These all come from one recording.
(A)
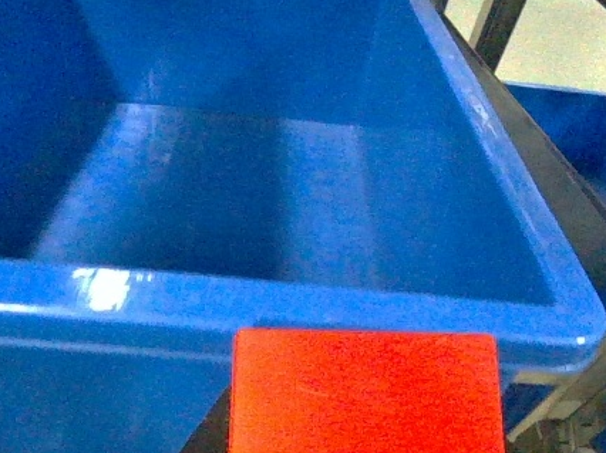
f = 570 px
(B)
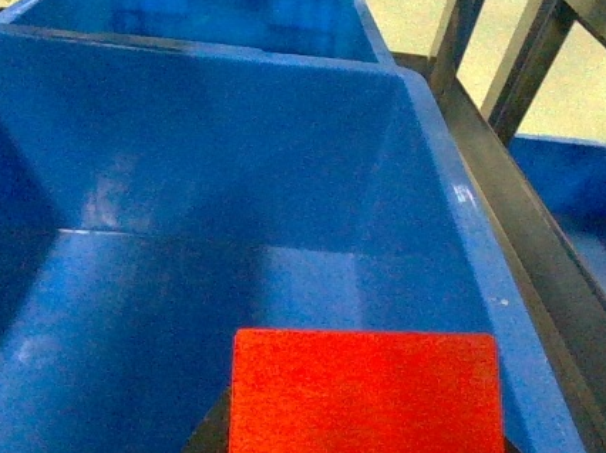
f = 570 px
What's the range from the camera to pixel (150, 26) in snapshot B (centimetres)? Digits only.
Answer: 82
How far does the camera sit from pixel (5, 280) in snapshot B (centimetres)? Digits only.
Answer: 44
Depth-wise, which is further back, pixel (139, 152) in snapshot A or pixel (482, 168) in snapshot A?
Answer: pixel (139, 152) in snapshot A
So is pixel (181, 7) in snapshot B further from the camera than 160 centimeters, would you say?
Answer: no
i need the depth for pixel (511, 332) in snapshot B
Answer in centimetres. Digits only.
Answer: 22
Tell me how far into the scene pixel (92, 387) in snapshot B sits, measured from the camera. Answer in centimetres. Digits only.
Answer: 37
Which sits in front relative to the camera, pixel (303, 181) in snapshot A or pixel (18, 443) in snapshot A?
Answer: pixel (18, 443) in snapshot A
